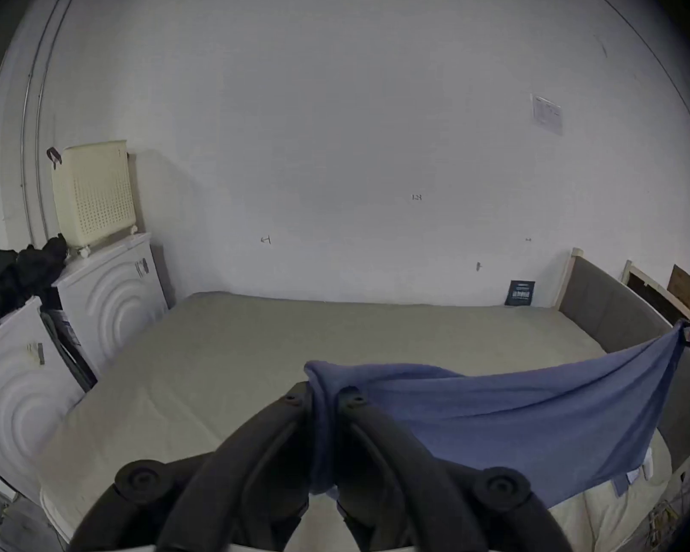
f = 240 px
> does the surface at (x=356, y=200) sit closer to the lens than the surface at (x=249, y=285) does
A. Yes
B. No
A
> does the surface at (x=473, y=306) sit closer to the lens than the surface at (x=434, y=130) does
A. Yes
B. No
B
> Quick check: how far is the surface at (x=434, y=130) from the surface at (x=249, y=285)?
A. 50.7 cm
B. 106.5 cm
B
